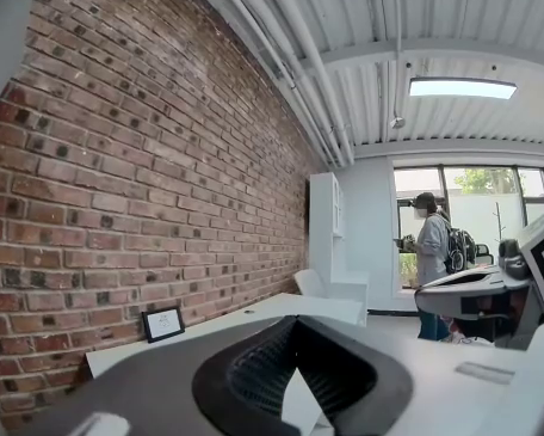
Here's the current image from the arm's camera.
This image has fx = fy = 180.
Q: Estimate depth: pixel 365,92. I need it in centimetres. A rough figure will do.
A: about 181 cm
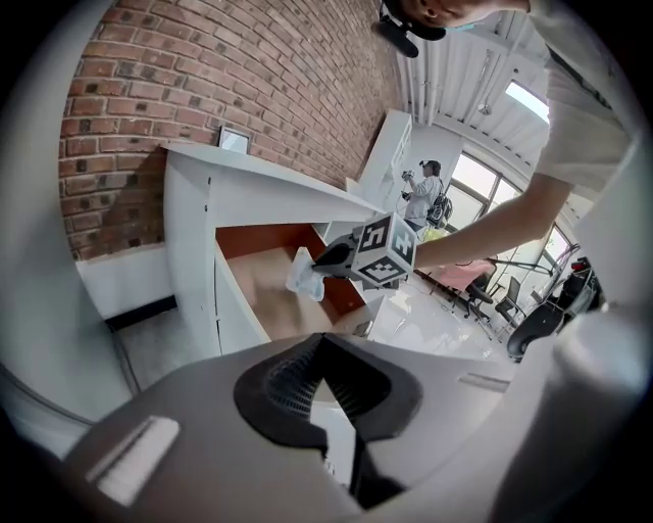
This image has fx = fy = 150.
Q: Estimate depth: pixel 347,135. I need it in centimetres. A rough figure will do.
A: about 112 cm
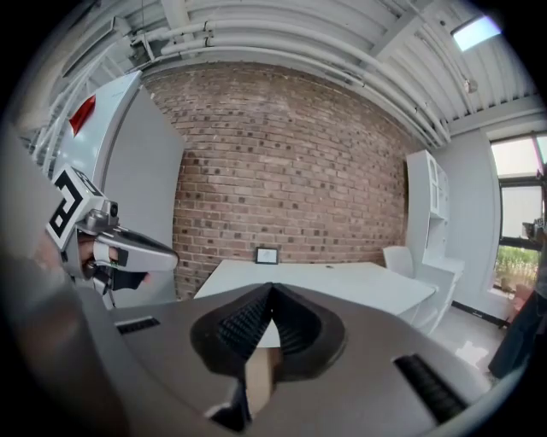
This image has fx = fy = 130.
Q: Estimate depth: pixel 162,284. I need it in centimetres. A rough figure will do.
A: about 58 cm
